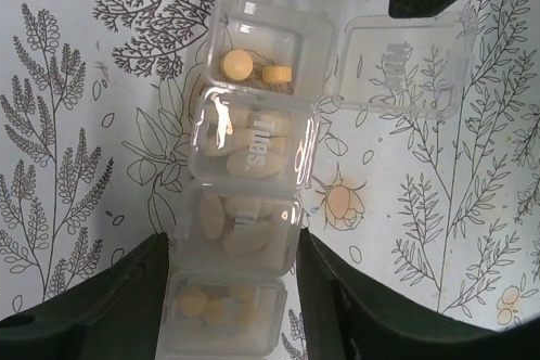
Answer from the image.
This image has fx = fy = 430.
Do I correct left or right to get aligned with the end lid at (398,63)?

Right.

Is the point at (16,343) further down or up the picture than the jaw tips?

Down.

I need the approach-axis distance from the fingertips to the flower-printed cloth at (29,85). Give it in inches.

1.2in.

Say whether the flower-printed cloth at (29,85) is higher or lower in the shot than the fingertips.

Higher.

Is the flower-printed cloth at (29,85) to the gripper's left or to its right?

Left.

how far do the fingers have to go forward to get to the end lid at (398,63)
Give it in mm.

60mm.

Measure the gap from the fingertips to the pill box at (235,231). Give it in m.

0.010m.

